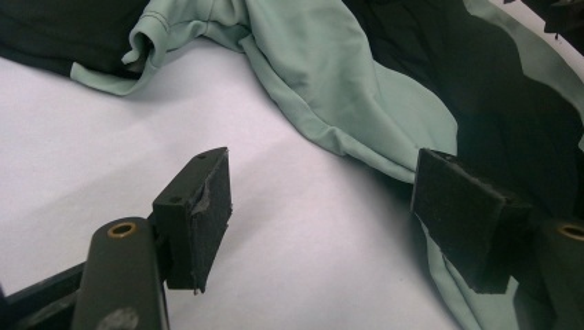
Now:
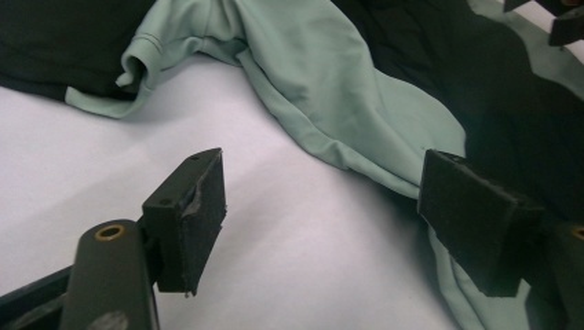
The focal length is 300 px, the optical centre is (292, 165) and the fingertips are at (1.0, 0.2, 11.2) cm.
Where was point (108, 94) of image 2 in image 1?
[113, 71]
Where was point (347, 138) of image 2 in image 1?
[345, 124]
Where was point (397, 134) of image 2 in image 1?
[393, 121]
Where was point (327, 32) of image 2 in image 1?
[328, 21]
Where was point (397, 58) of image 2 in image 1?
[394, 51]
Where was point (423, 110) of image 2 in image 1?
[418, 101]
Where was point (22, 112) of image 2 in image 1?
[27, 85]
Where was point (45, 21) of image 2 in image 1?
out of view
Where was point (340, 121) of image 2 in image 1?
[339, 109]
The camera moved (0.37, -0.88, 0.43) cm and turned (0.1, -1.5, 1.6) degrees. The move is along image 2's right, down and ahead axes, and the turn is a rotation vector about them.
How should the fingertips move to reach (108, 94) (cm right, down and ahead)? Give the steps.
Same point in image 1: (113, 71)
Lens distortion: small
Corrected for the turn = (113, 71) rotated by (-0.1, 1.5, -1.6) degrees = (121, 78)
Shift in y = 78 - 94 = -16 px
Pixels from centre = 78 - 165 = -87 px
Depth = (focal length * move down - pixels from centre * move ahead) / shift = (300 * (-0.88) - (-87) * 0.43) / (-16) = (-264 - (-37.41)) / (-16) = -226.59 / (-16) = 14.2 cm
Right of the camera = (x - centre x) * depth / focal length = (108 - 292) * 14.2 / 300 = -8.7 cm
Down from the camera = (y - centre y) * depth / focal length = (94 - 165) * 14.2 / 300 = -3.4 cm
From the fingertips = (right, down, depth) - fingertips = (-8.7, -3.4, 14.2) - (1.0, 0.2, 11.2) = (-9.7, -3.6, 3.0) cm
If I closed now, would that point be between the fingertips? no
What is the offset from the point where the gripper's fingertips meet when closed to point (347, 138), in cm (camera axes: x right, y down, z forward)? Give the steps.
Same point in image 1: (345, 124)
Lens distortion: small
Corrected for the turn = (345, 124) rotated by (-0.1, 1.5, -1.6) degrees = (352, 123)
Shift in y = 123 - 138 = -15 px
Pixels from centre = 123 - 165 = -42 px
Depth = (focal length * move down - pixels from centre * move ahead) / shift = (300 * (-0.88) - (-42) * 0.43) / (-15) = (-264 - (-18.06)) / (-15) = -245.94 / (-15) = 16.4 cm
Right of the camera = (x - centre x) * depth / focal length = (347 - 292) * 16.4 / 300 = 3.0 cm
Down from the camera = (y - centre y) * depth / focal length = (138 - 165) * 16.4 / 300 = -1.5 cm
From the fingertips = (right, down, depth) - fingertips = (3.0, -1.5, 16.4) - (1.0, 0.2, 11.2) = (2.0, -1.7, 5.2) cm
If I closed now, would that point be between the fingertips? no
